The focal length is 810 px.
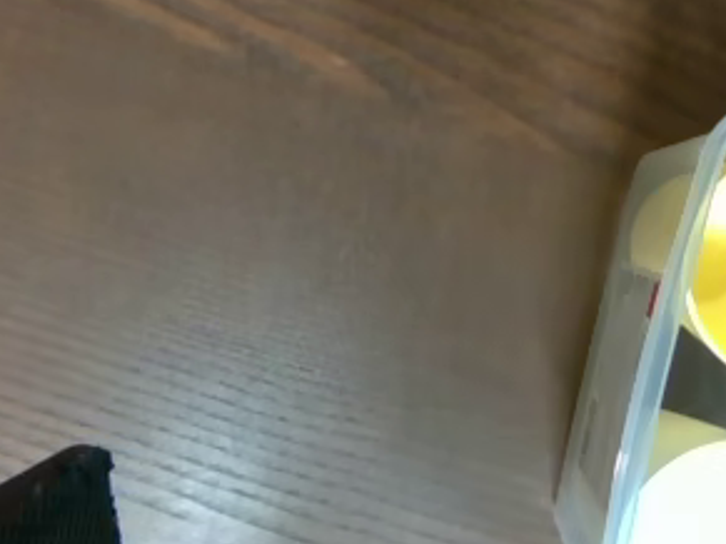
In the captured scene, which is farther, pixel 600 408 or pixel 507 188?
pixel 507 188

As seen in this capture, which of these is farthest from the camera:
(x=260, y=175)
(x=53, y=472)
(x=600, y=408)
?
(x=260, y=175)

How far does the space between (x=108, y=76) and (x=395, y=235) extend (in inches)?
4.96

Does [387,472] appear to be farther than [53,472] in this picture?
Yes

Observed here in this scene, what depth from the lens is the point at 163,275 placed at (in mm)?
328

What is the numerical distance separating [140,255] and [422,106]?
12.4 cm

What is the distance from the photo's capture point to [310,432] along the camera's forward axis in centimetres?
33.4

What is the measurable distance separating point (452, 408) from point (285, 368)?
0.069 metres

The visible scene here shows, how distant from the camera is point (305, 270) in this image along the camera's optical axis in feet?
1.075

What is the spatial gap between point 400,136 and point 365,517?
6.08 inches

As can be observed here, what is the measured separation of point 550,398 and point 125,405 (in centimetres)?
16.8

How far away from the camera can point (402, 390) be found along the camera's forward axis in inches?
13.11

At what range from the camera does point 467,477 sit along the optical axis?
0.337 m

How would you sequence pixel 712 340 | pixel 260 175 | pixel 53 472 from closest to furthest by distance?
1. pixel 53 472
2. pixel 712 340
3. pixel 260 175

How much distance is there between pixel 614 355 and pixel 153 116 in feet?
0.649

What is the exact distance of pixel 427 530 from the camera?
0.339 metres

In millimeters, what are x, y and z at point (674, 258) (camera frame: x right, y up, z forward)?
(94, 4, 235)

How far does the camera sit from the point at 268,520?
1.109ft

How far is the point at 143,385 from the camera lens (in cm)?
33.2

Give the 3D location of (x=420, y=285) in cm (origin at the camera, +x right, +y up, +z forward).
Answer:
(2.4, -0.5, 32.8)

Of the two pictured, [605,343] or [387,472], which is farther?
[387,472]

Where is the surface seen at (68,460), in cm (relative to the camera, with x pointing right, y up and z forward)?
(-3.2, -2.1, 9.7)

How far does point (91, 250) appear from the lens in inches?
12.85
